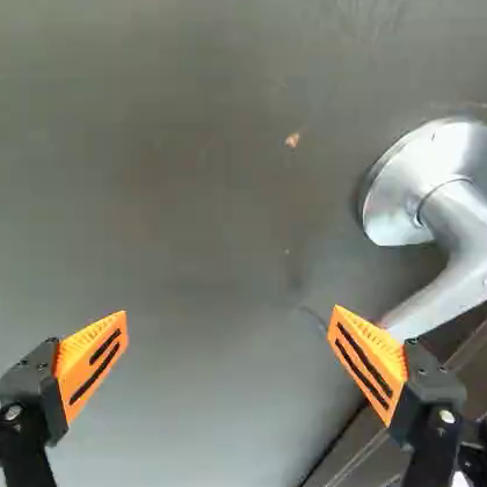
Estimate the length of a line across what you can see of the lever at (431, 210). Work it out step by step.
Actual size ~ 9.4 cm
Opposite edges: (400, 138), (474, 306)
Size in pixels = sqrt((474 - 400)**2 + (306 - 138)**2) = 184 px
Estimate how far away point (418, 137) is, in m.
0.148
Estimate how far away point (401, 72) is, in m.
0.133
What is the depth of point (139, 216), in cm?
17.3
